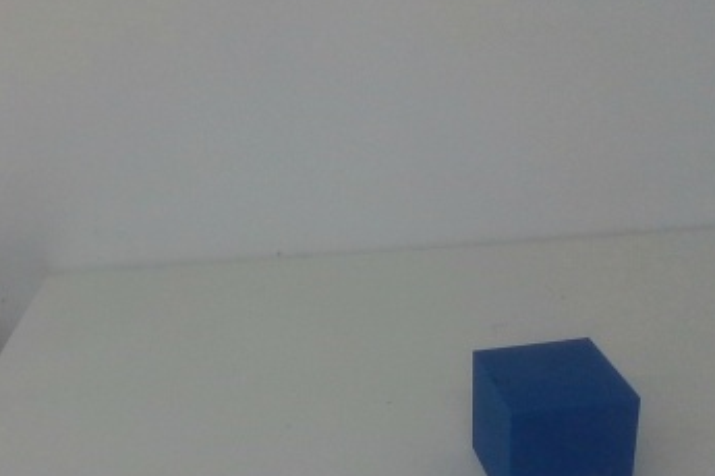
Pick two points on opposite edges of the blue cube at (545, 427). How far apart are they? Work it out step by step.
Physical span: about 6.8 cm
Opposite edges: (474, 435), (636, 417)
Span in pixels = sqrt((636 - 474)^2 + (435 - 417)^2) = 163 px
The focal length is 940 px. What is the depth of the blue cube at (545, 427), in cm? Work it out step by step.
Depth = focal length * physical span / span in pixels = 940 * 6.8 / 163 = 39.2 cm
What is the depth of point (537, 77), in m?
0.581
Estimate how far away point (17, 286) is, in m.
0.674
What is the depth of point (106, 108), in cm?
60.7
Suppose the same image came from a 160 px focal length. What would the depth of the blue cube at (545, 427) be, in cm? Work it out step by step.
Depth = focal length * physical span / span in pixels = 160 * 6.8 / 163 = 6.7 cm
